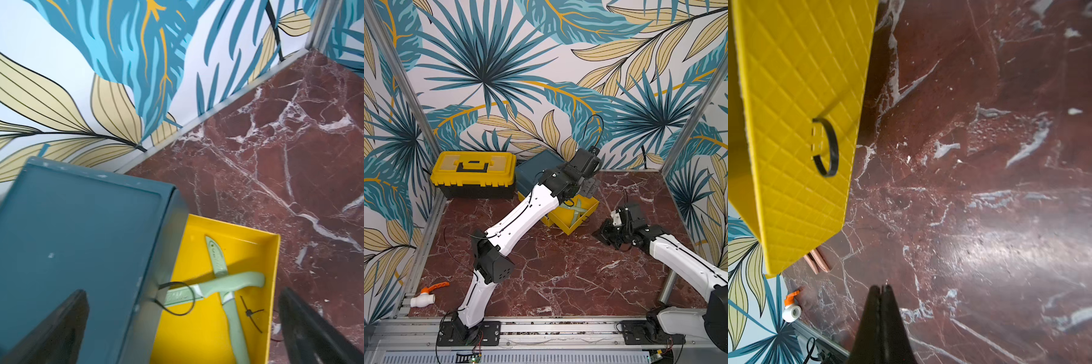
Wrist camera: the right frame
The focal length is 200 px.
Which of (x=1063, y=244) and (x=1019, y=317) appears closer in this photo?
(x=1063, y=244)

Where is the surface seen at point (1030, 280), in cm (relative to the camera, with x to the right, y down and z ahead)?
(9.2, 7.2, 17.9)

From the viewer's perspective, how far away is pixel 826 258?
37.9 centimetres

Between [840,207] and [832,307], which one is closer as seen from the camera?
[840,207]

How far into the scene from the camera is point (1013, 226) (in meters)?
0.174

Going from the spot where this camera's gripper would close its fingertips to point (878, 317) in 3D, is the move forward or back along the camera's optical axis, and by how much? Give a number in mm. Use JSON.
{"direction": "back", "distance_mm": 21}

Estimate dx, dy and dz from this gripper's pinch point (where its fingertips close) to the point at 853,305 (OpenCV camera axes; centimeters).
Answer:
(-9.0, 15.9, 26.8)

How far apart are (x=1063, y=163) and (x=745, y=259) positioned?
0.815 m

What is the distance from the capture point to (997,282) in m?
0.195

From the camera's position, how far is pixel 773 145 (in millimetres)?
92

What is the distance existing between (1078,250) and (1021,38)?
0.134 metres

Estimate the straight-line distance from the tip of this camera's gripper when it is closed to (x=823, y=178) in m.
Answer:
0.079

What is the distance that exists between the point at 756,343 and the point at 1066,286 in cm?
82.5

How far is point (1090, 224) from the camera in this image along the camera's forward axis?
0.149 meters

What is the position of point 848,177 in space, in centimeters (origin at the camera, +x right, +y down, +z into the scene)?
(-4.9, -0.4, 15.6)

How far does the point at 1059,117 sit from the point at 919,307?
9.21 inches

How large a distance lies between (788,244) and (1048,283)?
192 millimetres

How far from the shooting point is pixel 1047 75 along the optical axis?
13.9 centimetres

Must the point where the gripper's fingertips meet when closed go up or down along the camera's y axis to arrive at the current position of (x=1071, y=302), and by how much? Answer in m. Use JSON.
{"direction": "down", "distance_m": 0.031}

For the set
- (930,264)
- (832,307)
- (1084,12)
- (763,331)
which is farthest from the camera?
(763,331)

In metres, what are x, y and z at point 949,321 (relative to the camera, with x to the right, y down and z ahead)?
(0.042, 0.144, 0.238)

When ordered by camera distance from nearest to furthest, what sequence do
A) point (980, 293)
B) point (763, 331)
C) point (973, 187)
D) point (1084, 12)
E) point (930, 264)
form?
point (1084, 12) < point (973, 187) < point (980, 293) < point (930, 264) < point (763, 331)

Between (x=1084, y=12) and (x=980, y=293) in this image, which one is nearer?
(x=1084, y=12)

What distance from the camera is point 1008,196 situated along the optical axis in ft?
0.558

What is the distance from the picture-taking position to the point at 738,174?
0.626ft

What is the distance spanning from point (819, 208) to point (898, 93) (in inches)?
4.95

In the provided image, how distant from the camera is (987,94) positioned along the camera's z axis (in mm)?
159
